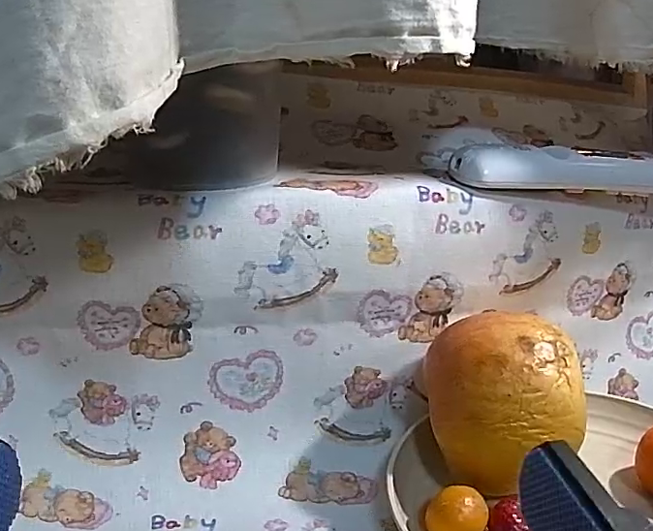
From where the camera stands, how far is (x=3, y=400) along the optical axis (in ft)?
0.817

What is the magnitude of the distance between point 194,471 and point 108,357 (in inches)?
2.81

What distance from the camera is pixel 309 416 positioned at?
0.967ft

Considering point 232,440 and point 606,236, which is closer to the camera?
point 232,440

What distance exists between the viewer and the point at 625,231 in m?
0.325

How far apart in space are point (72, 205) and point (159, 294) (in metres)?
0.055

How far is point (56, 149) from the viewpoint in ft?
0.446

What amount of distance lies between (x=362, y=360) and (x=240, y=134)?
0.126 metres

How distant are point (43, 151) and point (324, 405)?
0.660 ft

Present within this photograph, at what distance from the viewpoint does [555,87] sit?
17.93 inches

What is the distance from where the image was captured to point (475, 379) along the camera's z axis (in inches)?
9.56

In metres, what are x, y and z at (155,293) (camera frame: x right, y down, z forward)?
(-0.075, 0.012, 0.254)

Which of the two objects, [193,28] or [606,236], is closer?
[193,28]

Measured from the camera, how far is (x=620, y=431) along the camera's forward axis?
31.3 centimetres

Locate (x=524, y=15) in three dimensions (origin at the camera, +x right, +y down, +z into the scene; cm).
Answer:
(12.2, -14.9, 32.2)

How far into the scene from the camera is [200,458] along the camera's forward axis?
279 millimetres

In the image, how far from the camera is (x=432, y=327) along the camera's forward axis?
0.303 m

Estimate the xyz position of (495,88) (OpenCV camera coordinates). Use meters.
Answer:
(0.133, -0.136, 0.435)

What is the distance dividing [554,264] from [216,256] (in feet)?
0.605

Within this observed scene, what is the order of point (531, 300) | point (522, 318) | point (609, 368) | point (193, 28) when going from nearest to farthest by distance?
point (193, 28)
point (522, 318)
point (531, 300)
point (609, 368)

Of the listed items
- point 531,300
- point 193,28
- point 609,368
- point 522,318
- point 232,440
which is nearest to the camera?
point 193,28

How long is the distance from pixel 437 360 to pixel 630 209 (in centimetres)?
16.5

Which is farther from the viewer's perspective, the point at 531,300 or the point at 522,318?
the point at 531,300
